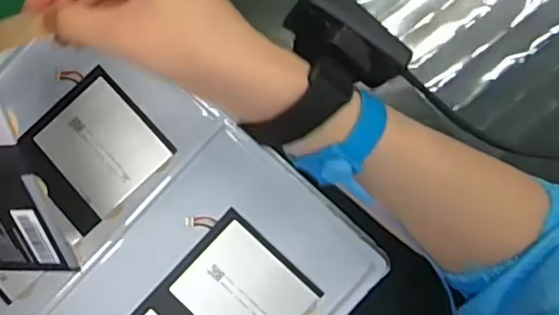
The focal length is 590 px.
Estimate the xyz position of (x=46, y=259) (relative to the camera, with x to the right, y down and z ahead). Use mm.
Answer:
(-135, 59, 321)

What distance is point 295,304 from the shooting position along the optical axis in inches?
17.78

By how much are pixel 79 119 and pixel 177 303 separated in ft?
0.517

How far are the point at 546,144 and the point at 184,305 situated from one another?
0.289 meters

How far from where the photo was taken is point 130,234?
439 millimetres

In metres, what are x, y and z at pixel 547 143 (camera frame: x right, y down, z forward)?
(0.187, -0.010, 0.486)

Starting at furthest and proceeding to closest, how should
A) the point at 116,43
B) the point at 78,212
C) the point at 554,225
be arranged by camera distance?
the point at 78,212 > the point at 554,225 > the point at 116,43

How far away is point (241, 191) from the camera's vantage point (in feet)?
1.475

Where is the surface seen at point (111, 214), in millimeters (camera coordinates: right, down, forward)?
(-129, 44, 434)

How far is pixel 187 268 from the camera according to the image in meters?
0.441

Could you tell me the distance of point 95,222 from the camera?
1.416 ft

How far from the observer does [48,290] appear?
0.427m

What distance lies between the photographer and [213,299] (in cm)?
44.1

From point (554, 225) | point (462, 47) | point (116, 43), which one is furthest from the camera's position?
point (462, 47)

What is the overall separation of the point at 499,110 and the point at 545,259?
146 mm

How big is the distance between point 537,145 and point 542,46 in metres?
0.072

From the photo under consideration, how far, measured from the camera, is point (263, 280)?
450 mm

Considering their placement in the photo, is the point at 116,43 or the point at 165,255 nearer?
the point at 116,43

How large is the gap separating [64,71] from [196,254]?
0.570 feet

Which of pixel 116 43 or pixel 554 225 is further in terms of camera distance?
pixel 554 225

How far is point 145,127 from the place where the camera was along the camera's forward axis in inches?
17.16

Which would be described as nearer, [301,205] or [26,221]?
[26,221]

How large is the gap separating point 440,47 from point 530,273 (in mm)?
181
